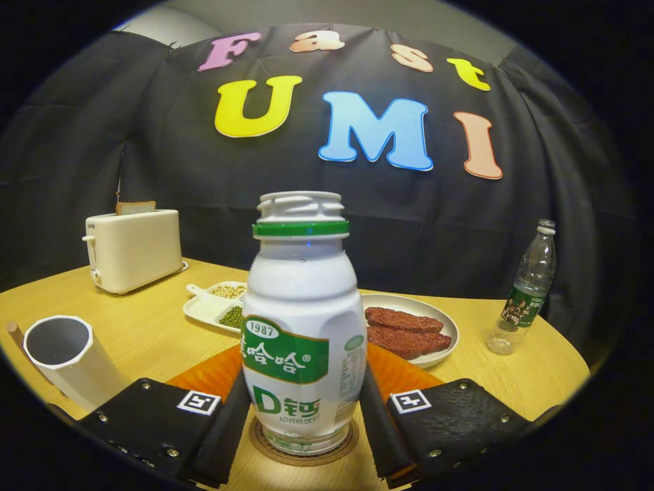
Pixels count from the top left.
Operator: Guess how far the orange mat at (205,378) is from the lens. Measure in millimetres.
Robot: 81 millimetres
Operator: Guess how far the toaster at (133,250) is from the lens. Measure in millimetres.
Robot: 325 millimetres
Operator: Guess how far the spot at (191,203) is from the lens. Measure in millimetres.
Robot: 706 millimetres
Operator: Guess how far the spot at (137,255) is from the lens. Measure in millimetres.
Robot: 338 millimetres
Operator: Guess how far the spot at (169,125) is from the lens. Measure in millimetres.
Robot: 673 millimetres
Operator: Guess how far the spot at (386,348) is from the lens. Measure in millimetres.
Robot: 253 millimetres
